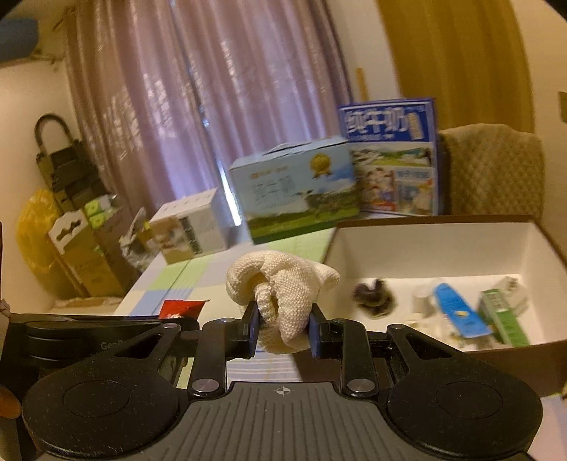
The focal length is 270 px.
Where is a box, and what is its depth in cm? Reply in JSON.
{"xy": [302, 188], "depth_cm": 59.8}
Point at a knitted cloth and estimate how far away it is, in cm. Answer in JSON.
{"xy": [284, 284], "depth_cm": 12.6}
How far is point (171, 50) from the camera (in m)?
1.172
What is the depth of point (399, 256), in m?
0.410
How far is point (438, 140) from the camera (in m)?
0.473
